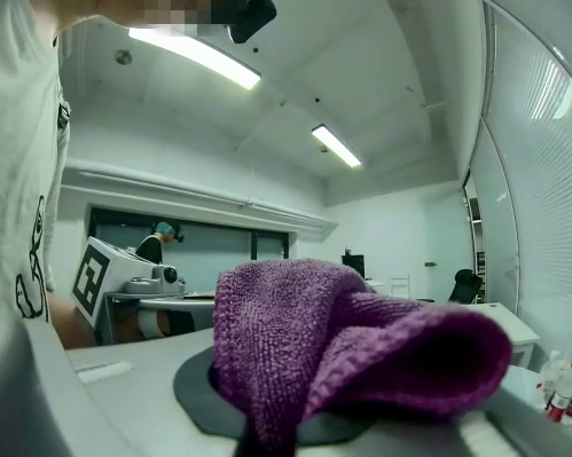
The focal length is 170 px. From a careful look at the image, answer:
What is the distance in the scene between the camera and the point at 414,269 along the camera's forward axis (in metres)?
2.813

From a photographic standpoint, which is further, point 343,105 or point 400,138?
point 400,138

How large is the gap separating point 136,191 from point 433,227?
4.727m

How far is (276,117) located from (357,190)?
248.6 cm

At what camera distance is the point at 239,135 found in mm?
2830

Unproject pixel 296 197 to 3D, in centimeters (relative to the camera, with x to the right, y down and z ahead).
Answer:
(22.5, -68.7, 378.8)

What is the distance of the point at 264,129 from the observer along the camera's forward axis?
8.874ft

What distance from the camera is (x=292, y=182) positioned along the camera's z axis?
3747 mm

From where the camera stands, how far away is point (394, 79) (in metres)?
1.617

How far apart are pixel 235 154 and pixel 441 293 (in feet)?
14.713

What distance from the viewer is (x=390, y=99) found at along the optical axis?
6.398 feet

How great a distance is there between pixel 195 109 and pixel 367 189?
145.26 inches

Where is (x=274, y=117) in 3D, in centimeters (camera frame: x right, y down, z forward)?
(-18.4, -171.8, 241.1)

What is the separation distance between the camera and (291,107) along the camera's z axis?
7.098 ft

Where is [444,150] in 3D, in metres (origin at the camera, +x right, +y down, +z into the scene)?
(3.090, -1.538, 2.494)

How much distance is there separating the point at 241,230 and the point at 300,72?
9.164 ft

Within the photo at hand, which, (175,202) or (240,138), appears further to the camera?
(240,138)

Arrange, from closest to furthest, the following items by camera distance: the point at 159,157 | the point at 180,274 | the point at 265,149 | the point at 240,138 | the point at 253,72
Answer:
the point at 253,72, the point at 159,157, the point at 180,274, the point at 240,138, the point at 265,149

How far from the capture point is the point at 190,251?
2.650m

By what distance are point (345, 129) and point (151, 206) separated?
3.290 metres

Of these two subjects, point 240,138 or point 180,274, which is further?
point 240,138

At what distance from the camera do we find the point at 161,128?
2015 mm

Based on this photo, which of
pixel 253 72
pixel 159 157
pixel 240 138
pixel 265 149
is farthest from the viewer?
pixel 265 149
